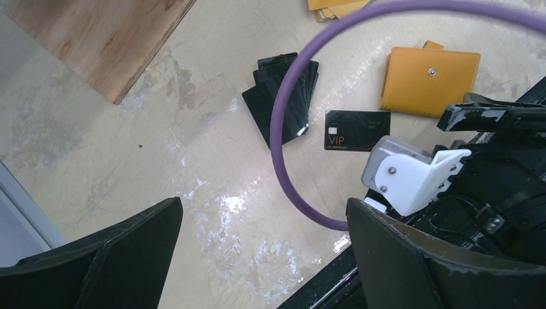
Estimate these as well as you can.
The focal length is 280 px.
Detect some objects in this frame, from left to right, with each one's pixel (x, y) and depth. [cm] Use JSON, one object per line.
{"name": "wooden board", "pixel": [109, 44], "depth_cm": 39.2}
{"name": "black card", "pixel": [259, 99], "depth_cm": 35.9}
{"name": "black card", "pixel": [262, 63], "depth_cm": 36.1}
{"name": "black card", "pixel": [312, 74], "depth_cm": 36.0}
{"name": "black VIP card", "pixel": [346, 131], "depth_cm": 37.0}
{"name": "orange leather wallet", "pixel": [424, 81], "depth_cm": 33.1}

